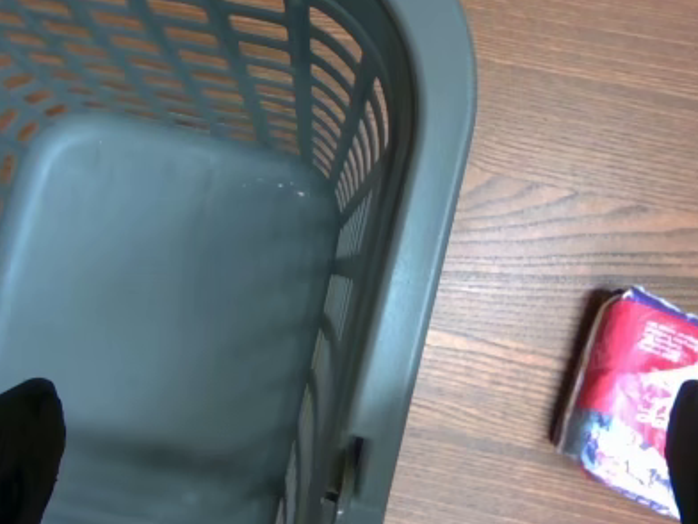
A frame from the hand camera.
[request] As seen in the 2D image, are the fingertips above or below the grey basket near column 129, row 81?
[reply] Below.
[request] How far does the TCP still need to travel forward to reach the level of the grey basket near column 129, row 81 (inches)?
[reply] Approximately 10.6 inches.
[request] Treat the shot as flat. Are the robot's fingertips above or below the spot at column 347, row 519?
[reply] Above.
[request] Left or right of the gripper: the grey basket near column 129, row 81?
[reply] Left.
